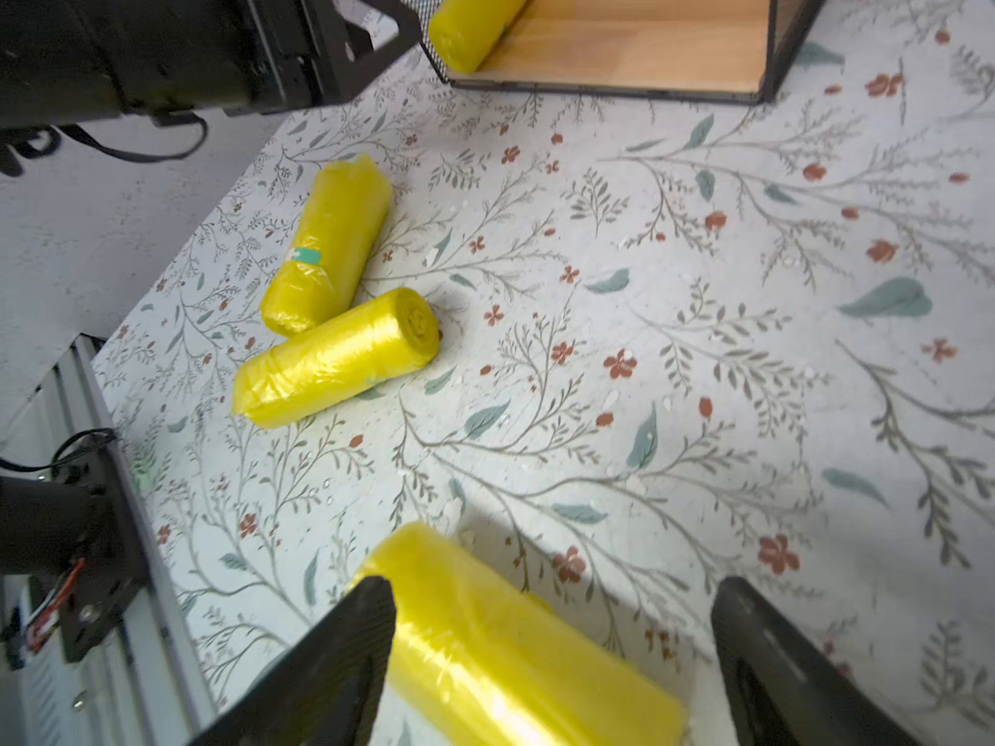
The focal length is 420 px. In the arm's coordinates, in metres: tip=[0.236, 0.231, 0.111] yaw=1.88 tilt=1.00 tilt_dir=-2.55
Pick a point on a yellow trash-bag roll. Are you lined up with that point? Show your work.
Yellow trash-bag roll: at (310, 293)
Where the gripper would land if lowered vertically: (647, 602)
Gap right in the image ≈ -0.209 m
Gap up in the image ≈ 0.175 m
Image right, in the arm's axes = (cos(yaw), sin(yaw)) = (cos(1.88), sin(1.88)) = (-0.304, 0.953)
Image up, in the arm's axes = (-sin(yaw), cos(yaw)) = (-0.953, -0.304)
Move = gap right × image right + gap up × image up = -0.209 × (-0.304, 0.953) + 0.175 × (-0.953, -0.304) = (-0.103, -0.252) m
Target = tip + move = (0.236, 0.231) + (-0.103, -0.252) = (0.133, -0.021) m
Distance to move = √((-0.103)² + (-0.252)²) = 0.272 m
Lined up (within 0.02 m)? 0.272 ≥ 0.02, so no
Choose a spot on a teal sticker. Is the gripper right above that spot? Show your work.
Teal sticker: at (301, 255)
Where the gripper would land if lowered vertically: (647, 602)
Gap right in the image ≈ -0.215 m
Gap up in the image ≈ 0.201 m
Image right, in the arm's axes = (cos(yaw), sin(yaw)) = (cos(1.88), sin(1.88)) = (-0.304, 0.953)
Image up, in the arm's axes = (-sin(yaw), cos(yaw)) = (-0.953, -0.304)
Move = gap right × image right + gap up × image up = -0.215 × (-0.304, 0.953) + 0.201 × (-0.953, -0.304) = (-0.126, -0.266) m
Target = tip + move = (0.236, 0.231) + (-0.126, -0.266) = (0.110, -0.035) m
Distance to move = √((-0.126)² + (-0.266)²) = 0.294 m
Lined up (within 0.02 m)? 0.294 ≥ 0.02, so no
